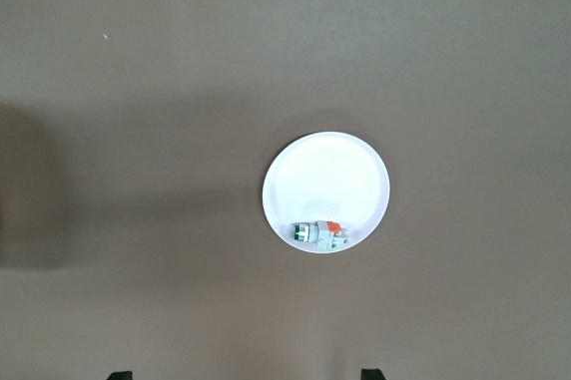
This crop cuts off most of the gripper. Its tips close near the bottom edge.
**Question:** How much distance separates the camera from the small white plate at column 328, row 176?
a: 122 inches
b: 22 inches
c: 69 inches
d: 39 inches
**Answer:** b

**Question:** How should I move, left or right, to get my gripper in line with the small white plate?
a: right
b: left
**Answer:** a

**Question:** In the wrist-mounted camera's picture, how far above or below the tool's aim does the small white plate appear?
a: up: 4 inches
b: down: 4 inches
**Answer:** a

